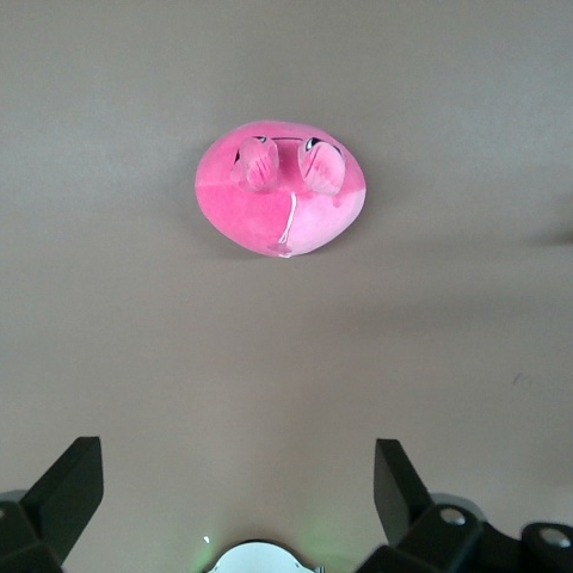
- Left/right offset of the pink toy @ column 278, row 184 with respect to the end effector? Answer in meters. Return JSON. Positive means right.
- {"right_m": 0.021}
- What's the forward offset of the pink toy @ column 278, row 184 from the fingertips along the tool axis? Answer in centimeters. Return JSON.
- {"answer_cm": 31.0}
